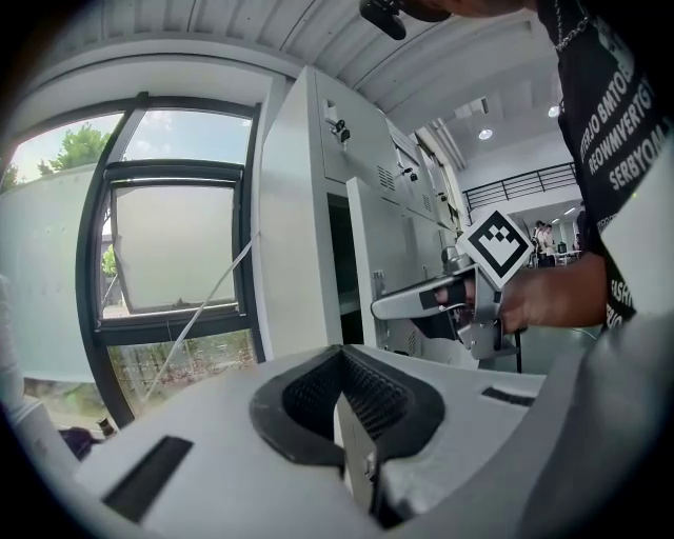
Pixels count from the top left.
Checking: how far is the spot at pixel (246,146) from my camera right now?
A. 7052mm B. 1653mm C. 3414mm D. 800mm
D
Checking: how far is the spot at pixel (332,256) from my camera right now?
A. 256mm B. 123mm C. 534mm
A
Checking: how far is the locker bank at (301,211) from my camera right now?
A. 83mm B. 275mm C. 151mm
B
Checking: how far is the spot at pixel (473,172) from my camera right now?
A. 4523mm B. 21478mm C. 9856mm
A
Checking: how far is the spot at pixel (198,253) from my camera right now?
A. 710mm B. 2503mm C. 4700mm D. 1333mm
A
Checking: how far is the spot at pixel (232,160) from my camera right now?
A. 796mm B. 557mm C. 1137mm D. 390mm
A
